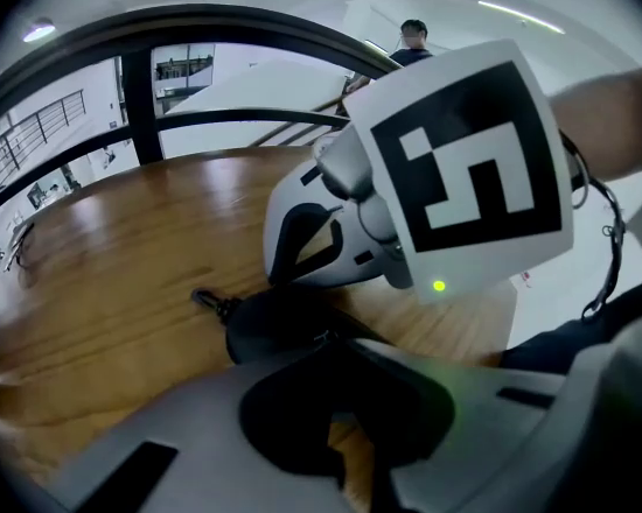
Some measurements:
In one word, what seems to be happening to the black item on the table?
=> Handling
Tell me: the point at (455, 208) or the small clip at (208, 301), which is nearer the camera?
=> the point at (455, 208)
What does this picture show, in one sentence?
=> It shows a wide-angle view from a gripper reaching toward a small black item on a wooden table, with a second gripper bearing a square marker opposite it.
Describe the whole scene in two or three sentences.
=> Two pale grippers with black parts are working around a small black pouch-like item with a clasp on a shiny wooden table. The far gripper carries a white square with a black-and-white marker pattern, and a person's arm is beside it. Behind the table are a black railing, white walls and another person.
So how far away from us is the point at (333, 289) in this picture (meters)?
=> 0.188 m
